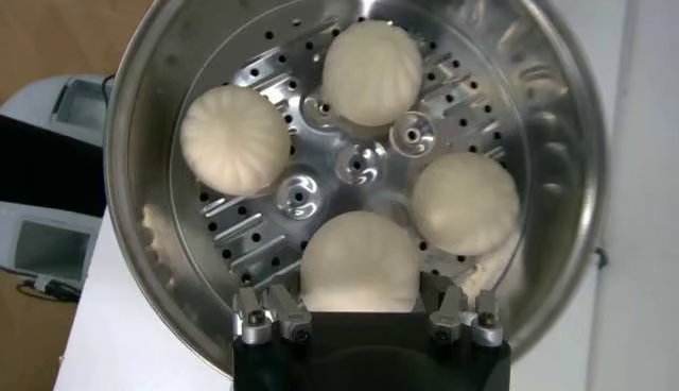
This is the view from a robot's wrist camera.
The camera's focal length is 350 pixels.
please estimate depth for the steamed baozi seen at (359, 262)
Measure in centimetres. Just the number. 21.9
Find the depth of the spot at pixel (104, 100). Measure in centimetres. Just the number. 95.1
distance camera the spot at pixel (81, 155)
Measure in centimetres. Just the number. 77.5
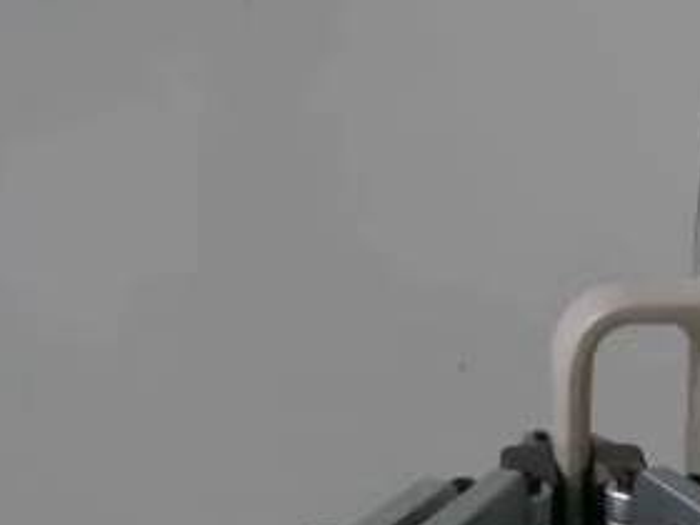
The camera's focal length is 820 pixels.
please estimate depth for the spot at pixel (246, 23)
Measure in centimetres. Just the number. 52.3
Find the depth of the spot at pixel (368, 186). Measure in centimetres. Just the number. 52.5
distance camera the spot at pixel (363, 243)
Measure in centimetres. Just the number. 53.1
